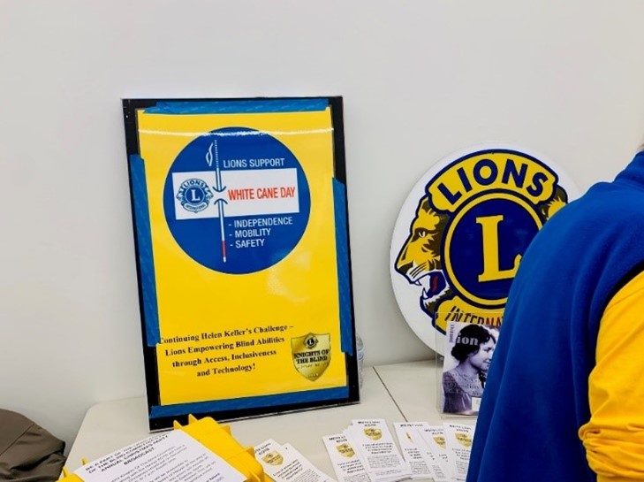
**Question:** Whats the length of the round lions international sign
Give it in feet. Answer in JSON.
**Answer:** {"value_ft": 2.0}

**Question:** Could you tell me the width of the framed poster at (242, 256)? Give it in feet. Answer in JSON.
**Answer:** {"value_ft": 1.9}

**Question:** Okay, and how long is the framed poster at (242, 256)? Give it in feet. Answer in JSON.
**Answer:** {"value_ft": 2.8}

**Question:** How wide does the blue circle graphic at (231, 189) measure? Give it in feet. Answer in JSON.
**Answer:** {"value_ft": 1.3}

